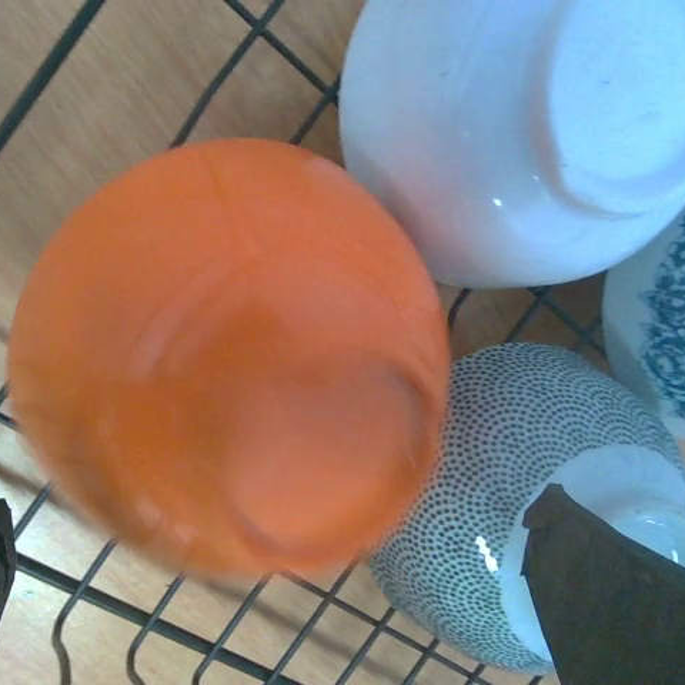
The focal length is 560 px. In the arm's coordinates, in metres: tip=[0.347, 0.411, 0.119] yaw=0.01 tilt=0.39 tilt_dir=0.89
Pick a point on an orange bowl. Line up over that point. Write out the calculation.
Orange bowl: at (224, 356)
Spot straight below the gripper: (191, 390)
Gap right in the image: about -0.004 m
Gap up in the image: about 0.028 m
Image right, in the arm's axes = (cos(yaw), sin(yaw)) = (cos(0.01), sin(0.01)) = (1.000, 0.010)
Image up, in the arm's axes = (-sin(yaw), cos(yaw)) = (-0.010, 1.000)
Move = gap right * image right + gap up * image up = -0.004 * (1.000, 0.010) + 0.028 * (-0.010, 1.000) = (-0.004, 0.028) m
Target = tip + move = (0.347, 0.411) + (-0.004, 0.028) = (0.343, 0.439) m
Distance to move = sqrt((-0.004)^2 + 0.028^2) = 0.028 m
Already lined up (within 0.02 m)? 0.028 >= 0.02, so no
